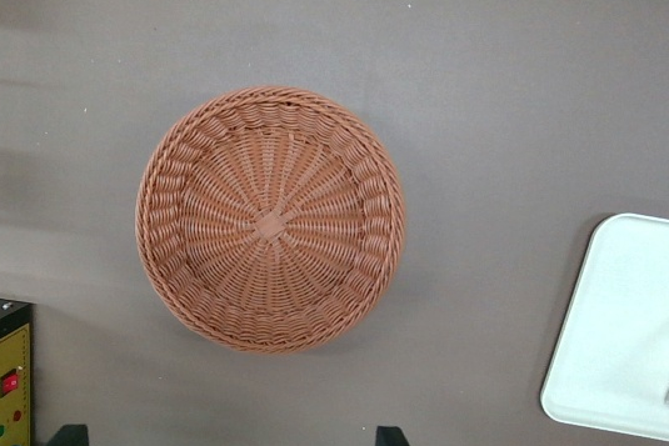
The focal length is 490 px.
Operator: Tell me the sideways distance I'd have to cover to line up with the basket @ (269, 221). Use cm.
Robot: 1.1 to the right
